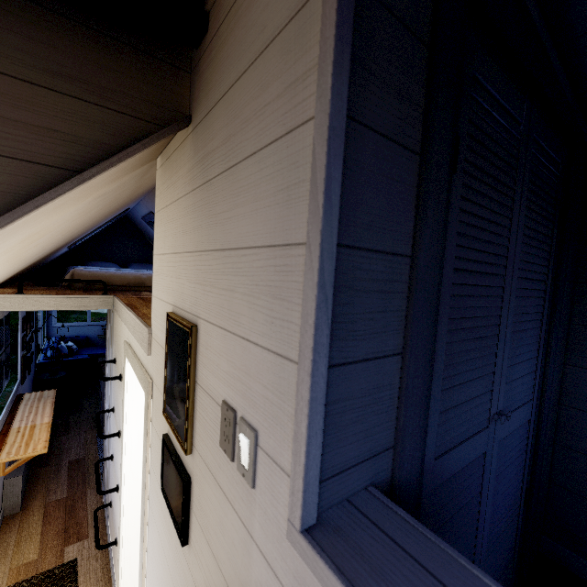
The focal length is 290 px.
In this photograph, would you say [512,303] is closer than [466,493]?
No

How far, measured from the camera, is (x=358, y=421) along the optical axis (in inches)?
23.5

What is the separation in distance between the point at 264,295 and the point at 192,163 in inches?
27.8

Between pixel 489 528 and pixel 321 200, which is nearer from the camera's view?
pixel 321 200

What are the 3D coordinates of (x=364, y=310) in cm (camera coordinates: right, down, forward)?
(14, 3, 58)

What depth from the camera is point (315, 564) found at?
0.48 m

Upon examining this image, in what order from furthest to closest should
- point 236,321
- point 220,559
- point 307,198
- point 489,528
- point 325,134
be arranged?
point 489,528
point 220,559
point 236,321
point 307,198
point 325,134

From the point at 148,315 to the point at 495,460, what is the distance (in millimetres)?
2070

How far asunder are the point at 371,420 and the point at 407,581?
24 cm

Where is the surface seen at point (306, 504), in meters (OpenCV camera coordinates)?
(0.02, 0.37, 0.51)

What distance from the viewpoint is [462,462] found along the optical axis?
932 millimetres

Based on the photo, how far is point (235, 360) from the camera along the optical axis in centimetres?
75

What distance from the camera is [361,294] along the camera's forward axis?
1.87 ft

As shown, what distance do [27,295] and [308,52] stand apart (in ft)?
10.9

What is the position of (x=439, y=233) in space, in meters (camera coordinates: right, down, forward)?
(0.34, -0.14, 0.69)

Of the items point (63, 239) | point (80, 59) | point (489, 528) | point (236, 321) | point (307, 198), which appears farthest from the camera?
point (63, 239)

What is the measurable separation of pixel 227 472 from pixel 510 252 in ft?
3.70

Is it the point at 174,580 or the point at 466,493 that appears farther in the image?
the point at 174,580

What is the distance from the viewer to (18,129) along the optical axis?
83 centimetres

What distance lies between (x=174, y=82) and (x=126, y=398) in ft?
7.23

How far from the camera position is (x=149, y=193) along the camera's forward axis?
376 centimetres

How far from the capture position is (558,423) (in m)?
1.60

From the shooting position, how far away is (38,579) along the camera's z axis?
278cm
